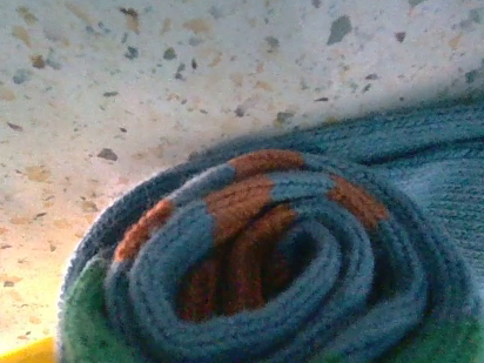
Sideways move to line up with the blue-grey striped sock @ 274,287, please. right 0.8 centimeters
